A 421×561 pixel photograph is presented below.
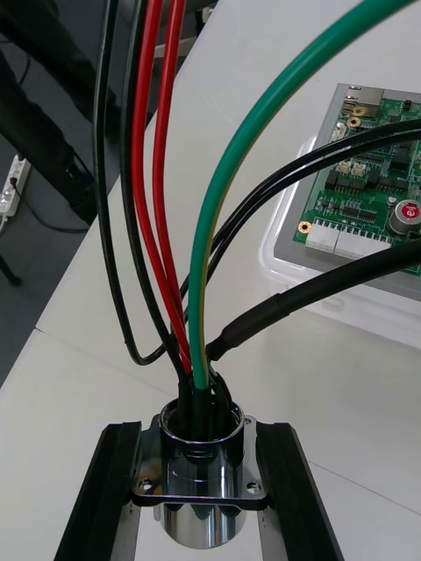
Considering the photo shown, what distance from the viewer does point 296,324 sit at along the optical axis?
0.360m

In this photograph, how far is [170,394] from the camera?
362 millimetres

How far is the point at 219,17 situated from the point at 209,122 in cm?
21.9

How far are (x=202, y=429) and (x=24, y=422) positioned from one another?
37.2cm

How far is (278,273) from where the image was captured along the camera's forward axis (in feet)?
0.901

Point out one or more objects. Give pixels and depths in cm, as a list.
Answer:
- round metal socket (199, 482): 8.8 cm

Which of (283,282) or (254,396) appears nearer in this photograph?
(283,282)

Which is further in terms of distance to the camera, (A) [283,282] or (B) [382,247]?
(A) [283,282]

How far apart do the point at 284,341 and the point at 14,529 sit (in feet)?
1.099

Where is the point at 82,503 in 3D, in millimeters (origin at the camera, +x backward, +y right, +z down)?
(-75, -28, 50)

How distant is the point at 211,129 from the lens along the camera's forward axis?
1.563 feet

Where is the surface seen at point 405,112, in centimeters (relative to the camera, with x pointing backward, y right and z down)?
(-24.1, 14.0, -11.8)

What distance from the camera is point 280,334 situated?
36.0cm

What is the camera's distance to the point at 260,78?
489 mm

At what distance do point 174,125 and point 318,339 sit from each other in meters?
0.356

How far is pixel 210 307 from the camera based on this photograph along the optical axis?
1.269ft

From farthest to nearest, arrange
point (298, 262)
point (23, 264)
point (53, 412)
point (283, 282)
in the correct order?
point (23, 264) > point (53, 412) > point (283, 282) > point (298, 262)

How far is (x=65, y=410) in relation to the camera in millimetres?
380
